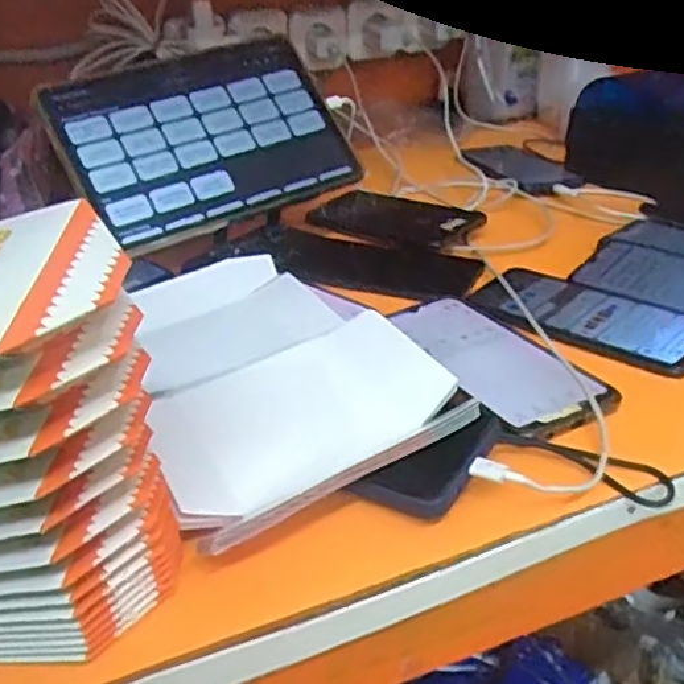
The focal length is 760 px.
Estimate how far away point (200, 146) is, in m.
0.668
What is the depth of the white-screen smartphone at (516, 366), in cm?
51.3
